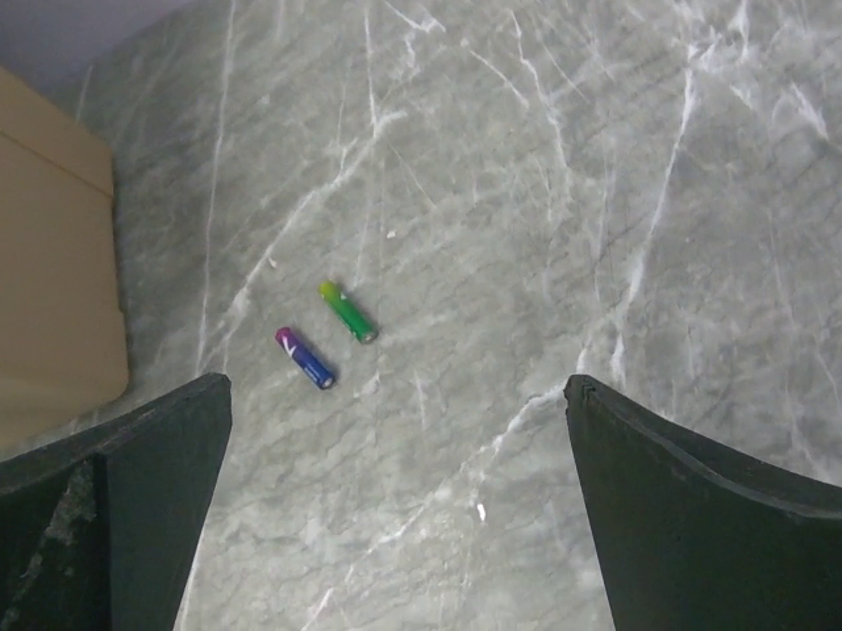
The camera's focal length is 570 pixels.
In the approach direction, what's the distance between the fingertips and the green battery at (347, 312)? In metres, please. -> 0.115 m
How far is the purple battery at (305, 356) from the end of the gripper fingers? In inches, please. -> 6.5 in
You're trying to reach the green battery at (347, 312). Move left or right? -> Left
